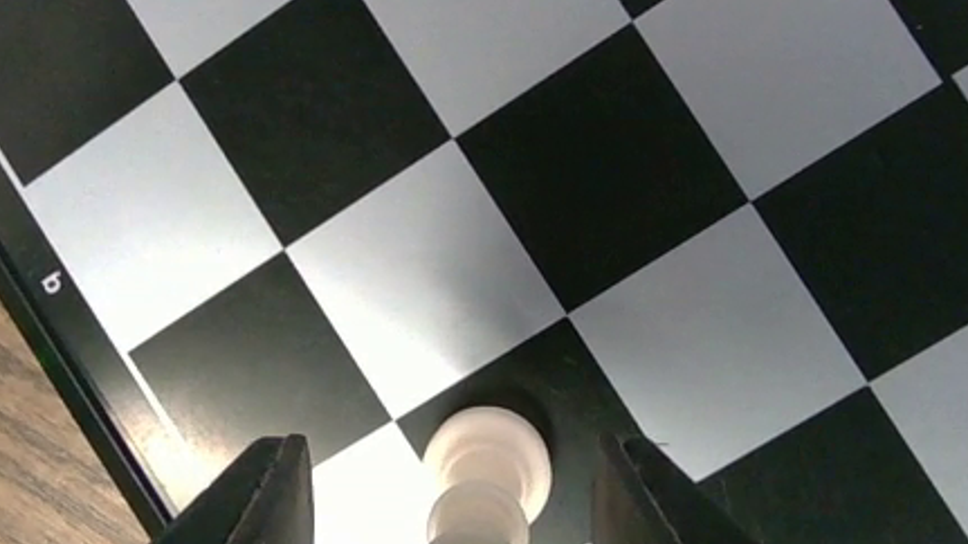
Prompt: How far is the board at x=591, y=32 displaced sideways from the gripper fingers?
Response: Estimate: 2.1 centimetres right.

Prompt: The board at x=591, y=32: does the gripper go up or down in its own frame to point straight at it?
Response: Move the gripper up.

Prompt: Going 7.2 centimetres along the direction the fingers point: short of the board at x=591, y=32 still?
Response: Nope.

